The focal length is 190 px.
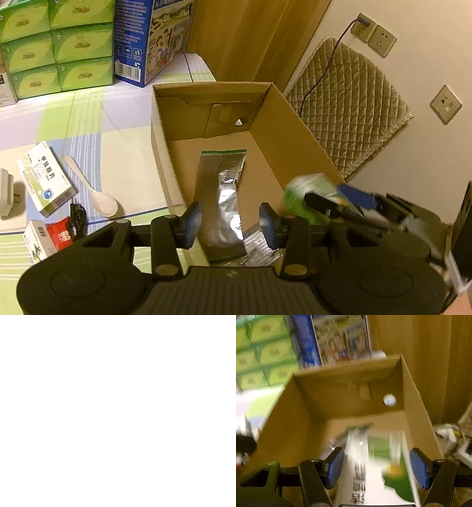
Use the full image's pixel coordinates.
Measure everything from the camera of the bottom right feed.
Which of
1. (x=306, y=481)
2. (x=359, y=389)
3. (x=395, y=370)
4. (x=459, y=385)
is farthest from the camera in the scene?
(x=459, y=385)

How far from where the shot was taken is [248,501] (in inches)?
2.25

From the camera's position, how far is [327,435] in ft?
1.305

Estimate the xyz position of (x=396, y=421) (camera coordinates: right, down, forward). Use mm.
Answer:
(86, 22, 390)

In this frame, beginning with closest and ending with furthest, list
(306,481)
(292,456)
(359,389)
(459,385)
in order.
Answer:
(306,481), (292,456), (359,389), (459,385)

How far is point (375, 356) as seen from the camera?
0.640m

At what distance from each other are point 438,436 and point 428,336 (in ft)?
1.273

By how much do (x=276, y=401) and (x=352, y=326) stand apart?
38.9 cm

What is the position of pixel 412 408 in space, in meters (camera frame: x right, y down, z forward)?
(0.091, -0.003, 0.294)

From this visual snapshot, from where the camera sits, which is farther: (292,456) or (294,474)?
(292,456)

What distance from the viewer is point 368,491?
4.33 inches

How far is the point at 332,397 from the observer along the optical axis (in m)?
0.391

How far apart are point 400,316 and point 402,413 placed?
1.226ft

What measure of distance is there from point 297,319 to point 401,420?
377 mm

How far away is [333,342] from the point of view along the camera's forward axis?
0.541 m

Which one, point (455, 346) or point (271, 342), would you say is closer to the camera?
point (271, 342)

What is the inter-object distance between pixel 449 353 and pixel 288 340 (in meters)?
0.582

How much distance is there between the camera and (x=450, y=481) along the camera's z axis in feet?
0.231

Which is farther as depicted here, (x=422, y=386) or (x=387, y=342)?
(x=422, y=386)

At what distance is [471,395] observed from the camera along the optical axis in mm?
805

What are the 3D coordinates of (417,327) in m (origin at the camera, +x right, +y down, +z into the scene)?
(0.217, -0.290, 0.611)

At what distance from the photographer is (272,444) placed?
0.264 metres

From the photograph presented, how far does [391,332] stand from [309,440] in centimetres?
45.9
